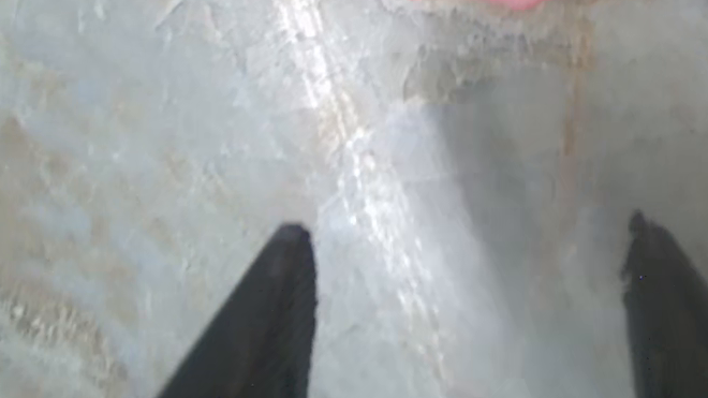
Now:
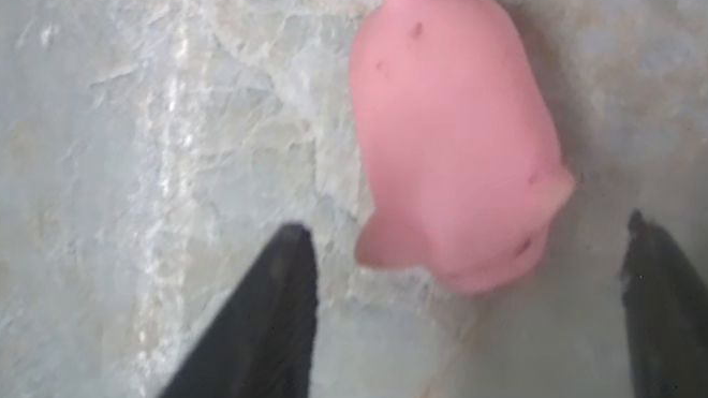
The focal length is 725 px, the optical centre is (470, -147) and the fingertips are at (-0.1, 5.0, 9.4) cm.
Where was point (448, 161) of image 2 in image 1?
out of view
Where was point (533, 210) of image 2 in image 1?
out of view
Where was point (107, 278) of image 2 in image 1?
[249, 182]
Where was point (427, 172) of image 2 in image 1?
out of view
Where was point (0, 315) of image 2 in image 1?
[177, 263]
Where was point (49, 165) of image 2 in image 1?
[155, 116]
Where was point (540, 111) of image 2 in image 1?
out of view
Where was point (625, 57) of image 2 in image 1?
out of view
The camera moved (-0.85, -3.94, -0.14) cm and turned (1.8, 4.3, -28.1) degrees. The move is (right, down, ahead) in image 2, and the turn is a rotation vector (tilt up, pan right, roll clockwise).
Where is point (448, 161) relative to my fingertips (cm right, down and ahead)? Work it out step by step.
Match in image 1: out of view, so can't triangulate
Estimated depth ≈ 10.6 cm
Right of the camera ≈ -0.3 cm
Down from the camera ≈ 4.2 cm
Offset = (right, down, depth) - fingertips = (-0.3, 4.2, 10.6) - (-0.1, 5.0, 9.4) = (-0.2, -0.8, 1.2) cm
Would the fingertips close on that exact spot? maybe
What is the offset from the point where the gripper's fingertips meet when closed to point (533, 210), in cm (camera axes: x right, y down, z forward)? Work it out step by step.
Match in image 1: out of view, so can't triangulate
Estimated depth ≈ 10.5 cm
Right of the camera ≈ 0.9 cm
Down from the camera ≈ 4.9 cm
Offset = (right, down, depth) - fingertips = (0.9, 4.9, 10.5) - (-0.1, 5.0, 9.4) = (1.0, -0.1, 1.1) cm
Would the fingertips close on that exact spot? maybe
